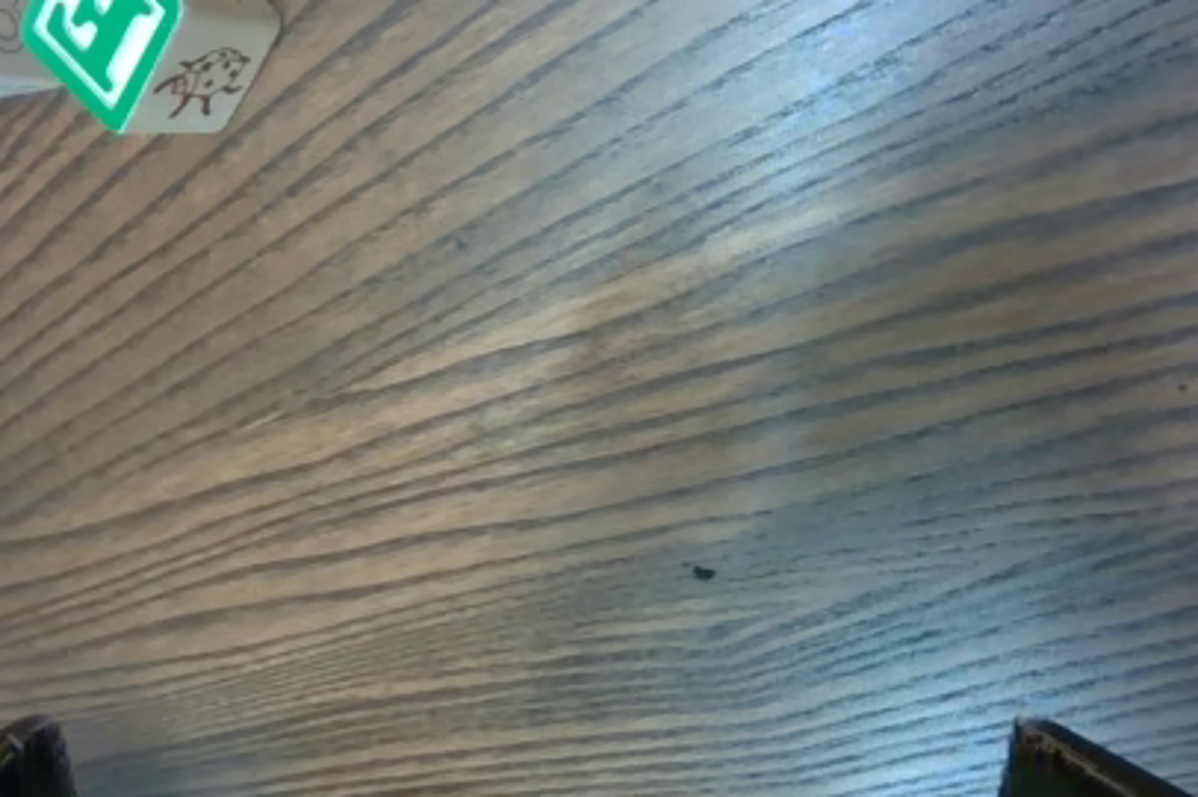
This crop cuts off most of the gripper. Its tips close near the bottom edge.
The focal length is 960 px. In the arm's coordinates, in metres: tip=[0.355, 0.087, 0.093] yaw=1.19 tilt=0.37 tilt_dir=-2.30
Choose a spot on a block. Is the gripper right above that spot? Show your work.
Block: at (149, 25)
Going straight down, the gripper lands at: (712, 455)
Offset right in the image ≈ -0.100 m
Offset up in the image ≈ 0.078 m
Image right, in the arm's axes = (cos(yaw), sin(yaw)) = (cos(1.19), sin(1.19)) = (0.372, 0.928)
Image up, in the arm's axes = (-sin(yaw), cos(yaw)) = (-0.928, 0.372)
Move = offset right · image right + offset up · image up = -0.100 · (0.372, 0.928) + 0.078 · (-0.928, 0.372) = (-0.110, -0.064) m
Goal = tip + move = (0.355, 0.087) + (-0.110, -0.064) = (0.245, 0.023) m
Distance to move = √((-0.110)² + (-0.064)²) = 0.127 m
Lined up (within 0.02 m)? 0.127 ≥ 0.02, so no
